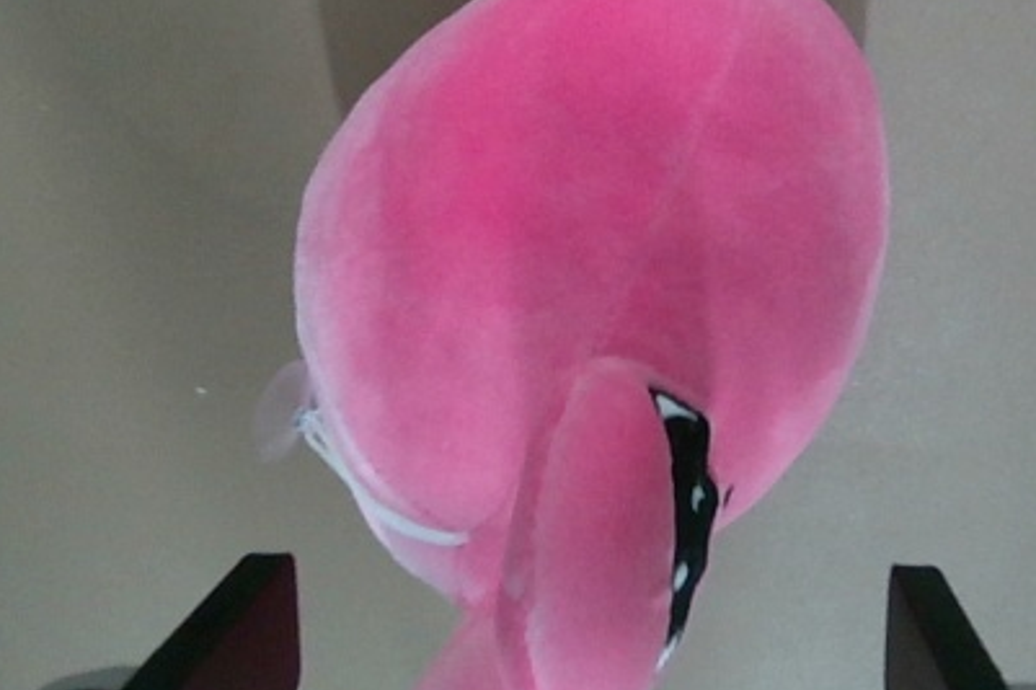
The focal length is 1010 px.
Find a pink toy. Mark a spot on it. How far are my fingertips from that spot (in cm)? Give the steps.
Where the fingertips would meet: at (593, 624), depth ≈ 16.4 cm
Pink toy: at (592, 220), depth ≈ 19.1 cm
Ahead = object depth - fingertip depth = 19.1 - 16.4 = 2.7 cm
Right of the fingertips ≈ -0.2 cm
Down from the fingertips ≈ -6.7 cm
Distance = sqrt(ahead^2 + right^2 + down^2) = sqrt(2.7^2 + (-0.2)^2 + (-6.7)^2) = 7.2 cm
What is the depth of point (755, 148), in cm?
20.3
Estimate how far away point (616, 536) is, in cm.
15.5
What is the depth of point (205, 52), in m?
0.304
